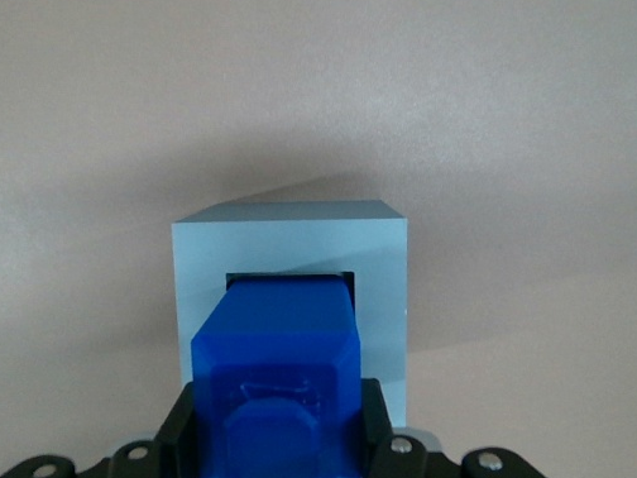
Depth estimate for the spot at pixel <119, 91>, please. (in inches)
10.0
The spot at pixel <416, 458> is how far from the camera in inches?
4.0
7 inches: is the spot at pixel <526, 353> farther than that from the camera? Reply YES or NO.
YES.
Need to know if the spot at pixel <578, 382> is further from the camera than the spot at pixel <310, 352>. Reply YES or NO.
YES.
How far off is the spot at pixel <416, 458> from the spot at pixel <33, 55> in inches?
10.6
